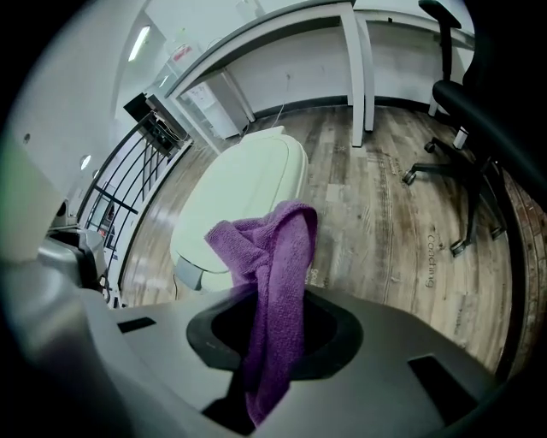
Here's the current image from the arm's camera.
The real-world distance between the spot at pixel <235, 134> and the cloth located at <279, 256> is approximately 166.1 centimetres.
Seen from the camera, the cloth located at <279, 256> lies at a depth of 9.4 centimetres.
In the real scene, the spot at pixel <194, 149> and the spot at pixel <369, 186> are separated by 252.3 centimetres, point to point.
In the comparison between the spot at pixel <369, 186> and the spot at pixel <235, 134>, the closer to the camera is the spot at pixel <369, 186>.
